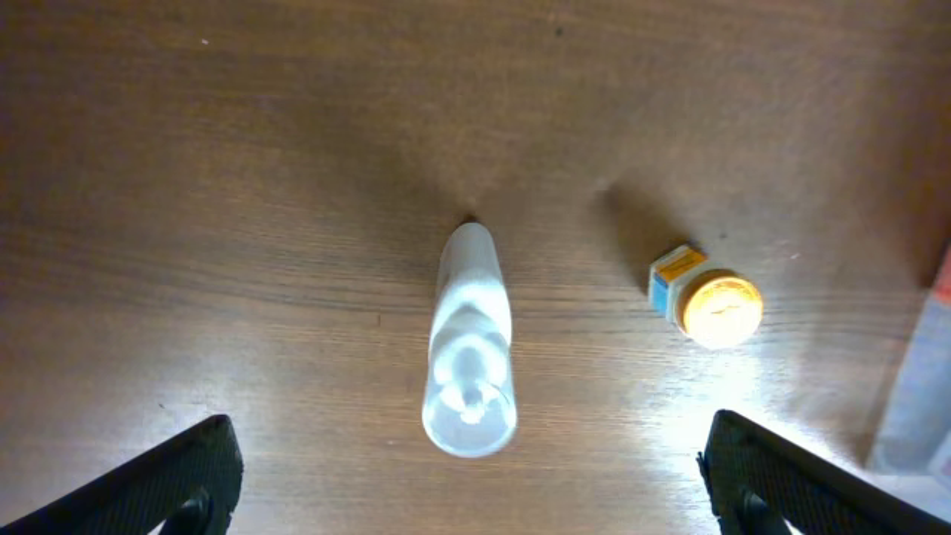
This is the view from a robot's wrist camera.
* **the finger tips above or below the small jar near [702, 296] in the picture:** below
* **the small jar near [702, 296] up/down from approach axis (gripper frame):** 4.5 centimeters down
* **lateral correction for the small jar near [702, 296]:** right
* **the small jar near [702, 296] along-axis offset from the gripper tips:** 13.6 centimeters
